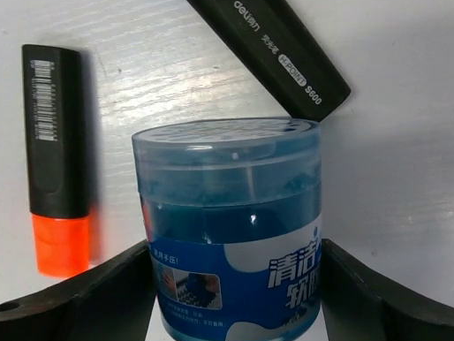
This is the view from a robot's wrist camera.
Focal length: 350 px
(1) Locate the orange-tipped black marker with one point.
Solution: x=55, y=162
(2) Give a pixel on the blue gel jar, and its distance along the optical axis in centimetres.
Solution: x=230, y=197, 9.5 cm
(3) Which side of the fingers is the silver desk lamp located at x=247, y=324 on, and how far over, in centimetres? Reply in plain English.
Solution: There isn't a silver desk lamp in this view.
